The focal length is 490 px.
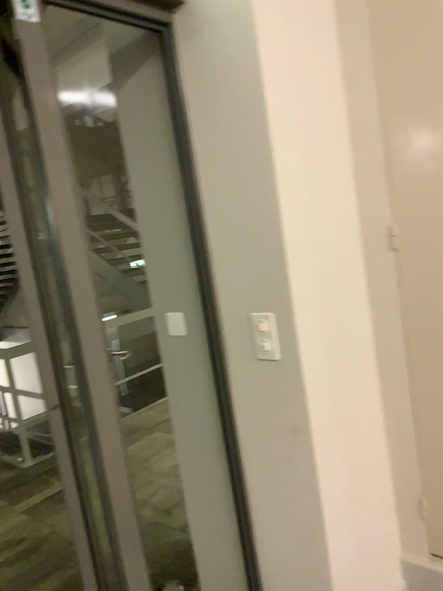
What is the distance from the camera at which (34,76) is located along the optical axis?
113 centimetres

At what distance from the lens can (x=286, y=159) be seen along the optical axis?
4.30ft

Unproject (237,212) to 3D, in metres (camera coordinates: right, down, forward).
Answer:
(0.05, -0.23, 1.44)

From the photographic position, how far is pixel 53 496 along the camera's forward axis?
9.92 feet

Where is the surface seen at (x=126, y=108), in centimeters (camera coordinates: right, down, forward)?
(-32, -62, 167)

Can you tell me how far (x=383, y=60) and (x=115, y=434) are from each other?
1.36 metres

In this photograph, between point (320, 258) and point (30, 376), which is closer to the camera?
point (320, 258)

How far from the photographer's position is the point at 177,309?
5.58 feet

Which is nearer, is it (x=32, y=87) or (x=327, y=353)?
(x=32, y=87)

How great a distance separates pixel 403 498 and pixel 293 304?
0.90 m

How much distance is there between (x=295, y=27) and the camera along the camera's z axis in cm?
133

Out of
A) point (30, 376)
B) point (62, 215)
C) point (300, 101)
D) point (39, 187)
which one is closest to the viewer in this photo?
point (62, 215)

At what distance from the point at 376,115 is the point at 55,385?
4.19 feet

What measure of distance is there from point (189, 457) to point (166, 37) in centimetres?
142

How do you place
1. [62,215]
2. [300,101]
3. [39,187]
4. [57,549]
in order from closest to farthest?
[62,215] → [39,187] → [300,101] → [57,549]

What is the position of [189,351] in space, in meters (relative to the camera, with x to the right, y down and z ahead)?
(-0.11, 0.22, 1.71)

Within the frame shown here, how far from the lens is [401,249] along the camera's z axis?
160 cm

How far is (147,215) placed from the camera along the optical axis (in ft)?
5.63

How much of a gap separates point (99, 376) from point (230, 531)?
880 millimetres

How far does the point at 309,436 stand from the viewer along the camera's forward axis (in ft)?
4.59

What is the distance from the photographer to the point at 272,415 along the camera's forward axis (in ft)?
4.93

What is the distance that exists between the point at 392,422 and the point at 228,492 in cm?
62

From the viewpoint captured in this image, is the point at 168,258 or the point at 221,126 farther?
the point at 168,258
